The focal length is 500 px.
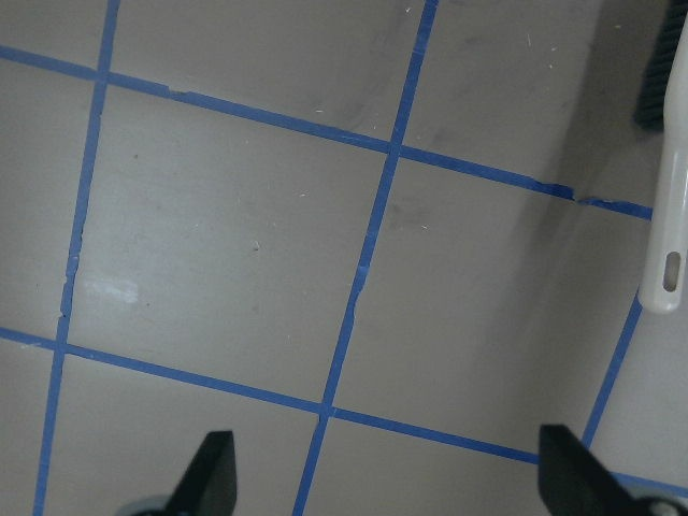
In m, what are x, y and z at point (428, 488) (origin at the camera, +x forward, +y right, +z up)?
(0.470, 0.078, -0.216)

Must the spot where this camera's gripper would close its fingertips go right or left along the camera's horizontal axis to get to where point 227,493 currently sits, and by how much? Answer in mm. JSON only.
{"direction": "left", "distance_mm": 44}

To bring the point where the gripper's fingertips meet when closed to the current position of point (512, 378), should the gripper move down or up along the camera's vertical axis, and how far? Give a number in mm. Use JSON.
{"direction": "down", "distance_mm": 49}

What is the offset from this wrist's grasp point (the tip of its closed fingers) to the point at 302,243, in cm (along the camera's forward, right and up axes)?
(26.6, -4.9, 7.2)

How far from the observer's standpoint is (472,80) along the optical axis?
15.65 inches

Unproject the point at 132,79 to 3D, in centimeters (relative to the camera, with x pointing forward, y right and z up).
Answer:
(40.2, -17.2, 14.6)

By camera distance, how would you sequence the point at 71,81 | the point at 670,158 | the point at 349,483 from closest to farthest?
the point at 670,158 < the point at 71,81 < the point at 349,483

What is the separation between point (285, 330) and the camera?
44.2 centimetres

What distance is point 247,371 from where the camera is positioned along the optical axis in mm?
451

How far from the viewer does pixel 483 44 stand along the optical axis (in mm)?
392

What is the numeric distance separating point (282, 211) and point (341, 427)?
20.5 cm

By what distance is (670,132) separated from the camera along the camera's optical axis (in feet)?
1.155

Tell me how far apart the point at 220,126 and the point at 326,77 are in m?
0.094

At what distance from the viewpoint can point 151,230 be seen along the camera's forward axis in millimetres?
427

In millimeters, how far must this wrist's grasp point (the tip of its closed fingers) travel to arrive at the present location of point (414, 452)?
330

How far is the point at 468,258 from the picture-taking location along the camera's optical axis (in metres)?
0.426

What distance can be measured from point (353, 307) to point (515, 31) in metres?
0.259

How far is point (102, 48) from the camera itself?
0.398 metres

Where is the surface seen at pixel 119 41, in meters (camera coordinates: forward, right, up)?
(0.397, -0.180, 0.174)

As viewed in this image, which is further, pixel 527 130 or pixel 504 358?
pixel 504 358

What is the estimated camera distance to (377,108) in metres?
0.403

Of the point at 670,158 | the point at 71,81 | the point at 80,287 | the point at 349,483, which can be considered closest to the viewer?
the point at 670,158

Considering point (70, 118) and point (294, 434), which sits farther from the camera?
point (294, 434)

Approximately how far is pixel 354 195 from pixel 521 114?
15.0 cm

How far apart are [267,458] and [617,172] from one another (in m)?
0.398

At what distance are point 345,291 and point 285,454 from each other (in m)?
0.167

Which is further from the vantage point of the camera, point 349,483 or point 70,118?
point 349,483
